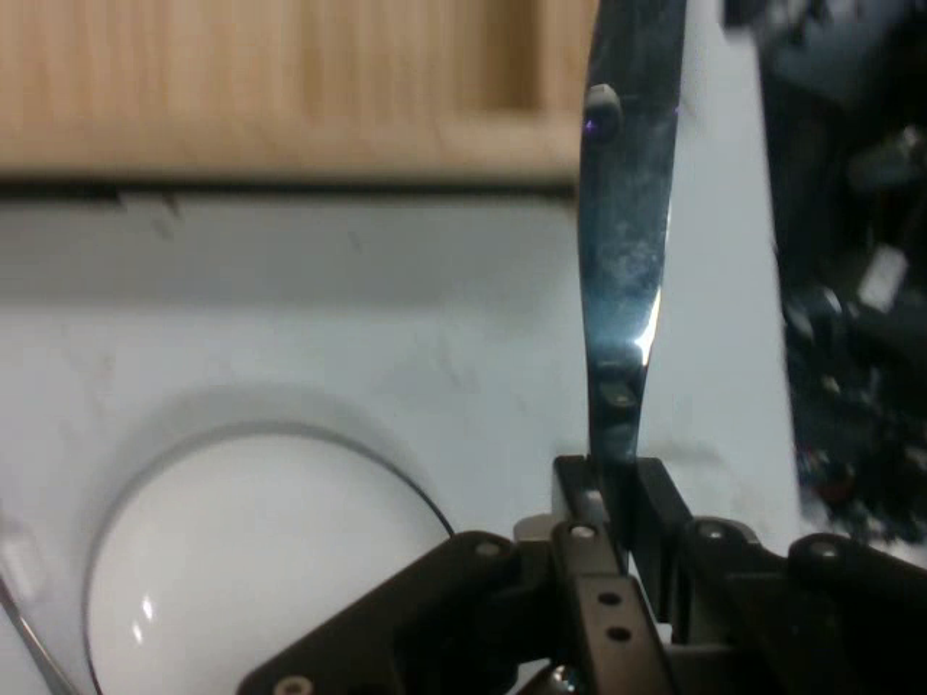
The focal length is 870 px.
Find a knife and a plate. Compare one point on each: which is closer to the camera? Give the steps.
Knife: pixel (630, 217), depth ≈ 16.4 cm
Plate: pixel (233, 556), depth ≈ 41.3 cm
Depths: 16.4 < 41.3
Closer to the camera: knife
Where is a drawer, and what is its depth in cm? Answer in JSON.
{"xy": [291, 87], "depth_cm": 39.9}
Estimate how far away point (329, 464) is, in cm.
41.1
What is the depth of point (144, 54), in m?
0.400
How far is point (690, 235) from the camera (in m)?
0.398
